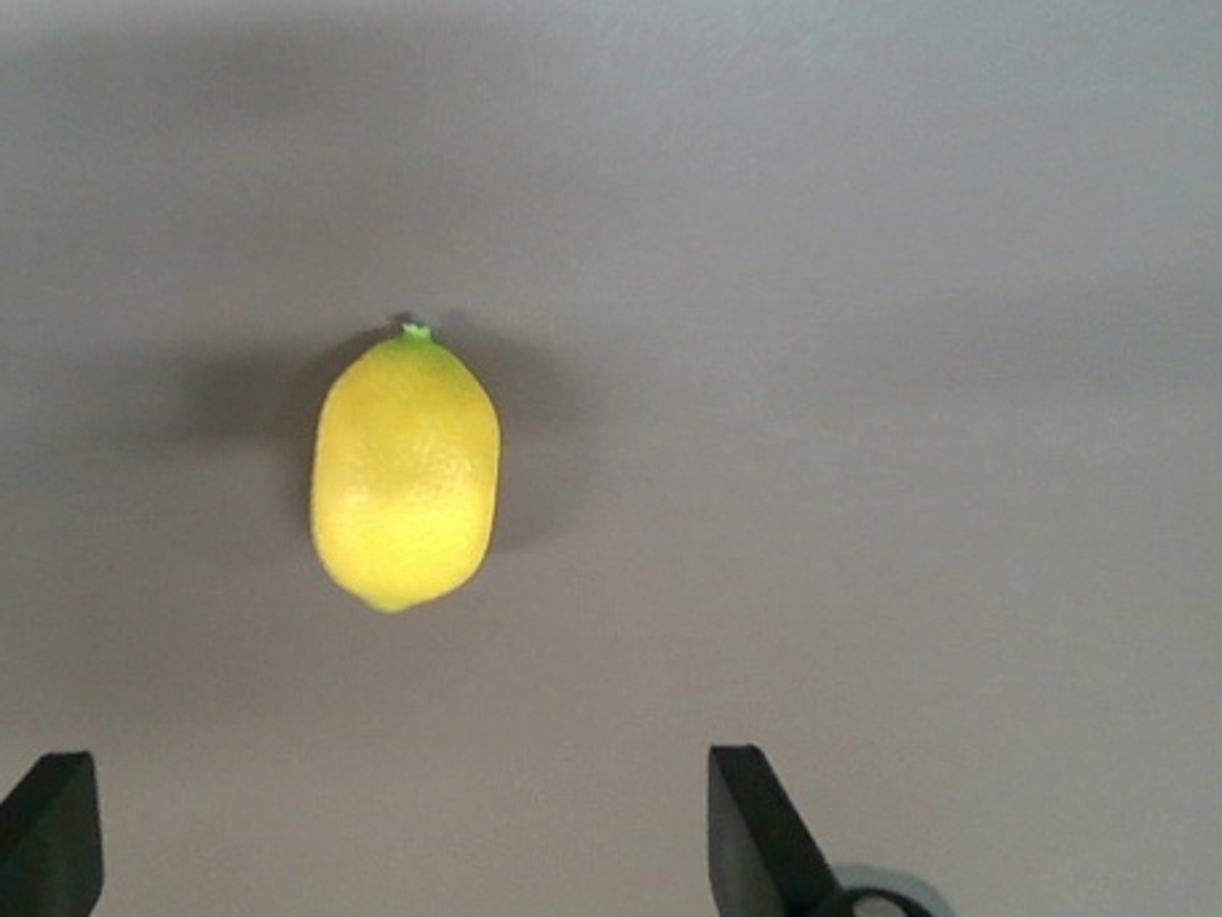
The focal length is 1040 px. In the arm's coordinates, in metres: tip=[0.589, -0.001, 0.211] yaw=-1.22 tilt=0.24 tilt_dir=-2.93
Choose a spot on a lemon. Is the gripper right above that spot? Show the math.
Lemon: pixel (405, 474)
Where the gripper would land: (453, 379)
Error right in the picture ≈ -0.014 m
Error up in the picture ≈ -0.020 m
Picture right, in the arm's axes = (cos(yaw), sin(yaw)) = (cos(-1.22), sin(-1.22)) = (0.344, -0.939)
Picture up, in the arm's axes = (-sin(yaw), cos(yaw)) = (0.939, 0.344)
Move = error right × picture right + error up × picture up = -0.014 × (0.344, -0.939) + (-0.020) × (0.939, 0.344) = (-0.024, 0.006) m
Target = tip + move = (0.589, -0.001) + (-0.024, 0.006) = (0.565, 0.005) m
Distance to move = √((-0.024)² + 0.006²) = 0.025 m
Lined up (within 0.02 m)? 0.025 ≥ 0.02, so no
